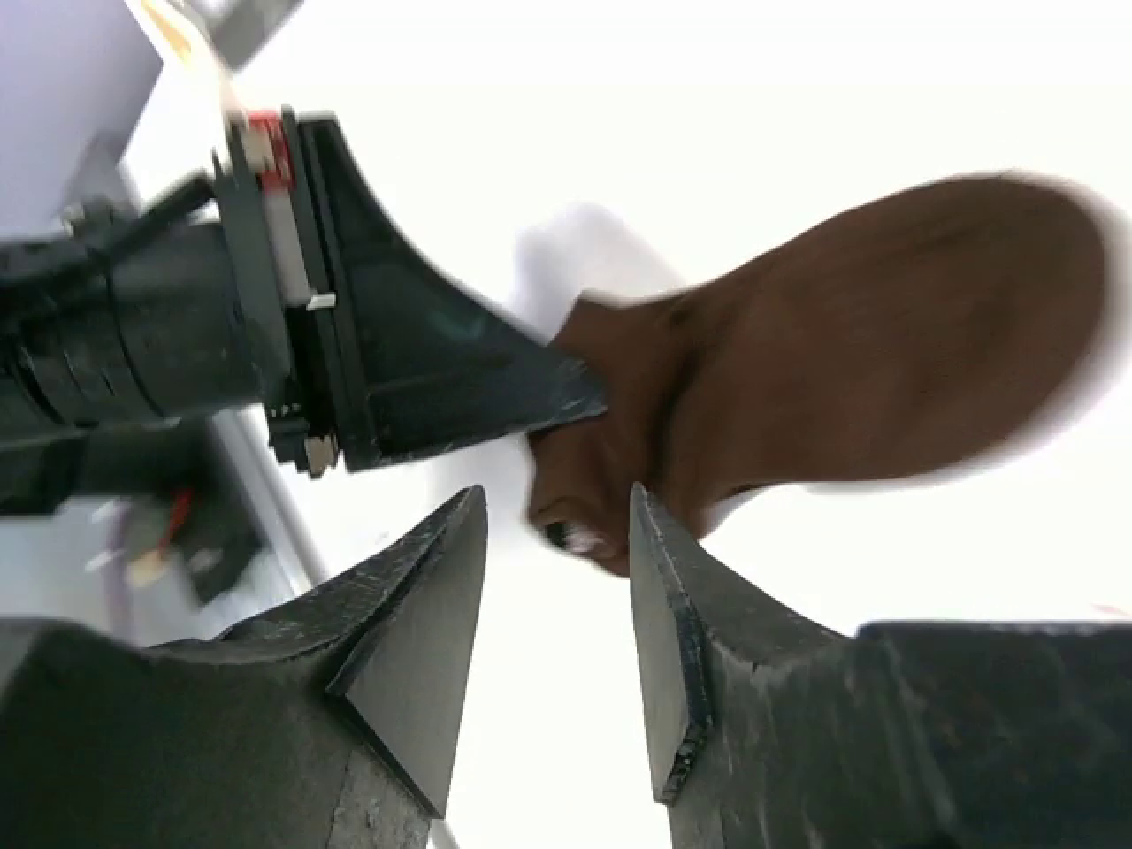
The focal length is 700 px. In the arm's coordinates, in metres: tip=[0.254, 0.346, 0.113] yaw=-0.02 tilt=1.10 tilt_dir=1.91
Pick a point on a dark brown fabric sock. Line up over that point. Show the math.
Dark brown fabric sock: at (887, 345)
Where the gripper would land: (726, 504)
Offset right in the image ≈ 0.051 m
Offset up in the image ≈ 0.044 m
Image right, in the arm's axes = (cos(yaw), sin(yaw)) = (cos(-0.02), sin(-0.02)) = (1.000, -0.020)
Image up, in the arm's axes = (-sin(yaw), cos(yaw)) = (0.020, 1.000)
Move = offset right * image right + offset up * image up = 0.051 * (1.000, -0.020) + 0.044 * (0.020, 1.000) = (0.052, 0.043) m
Goal = tip + move = (0.254, 0.346) + (0.052, 0.043) = (0.306, 0.389) m
Distance to move = sqrt(0.052^2 + 0.043^2) = 0.067 m
Lined up before the move (within 0.02 m)? 0.067 >= 0.02, so no
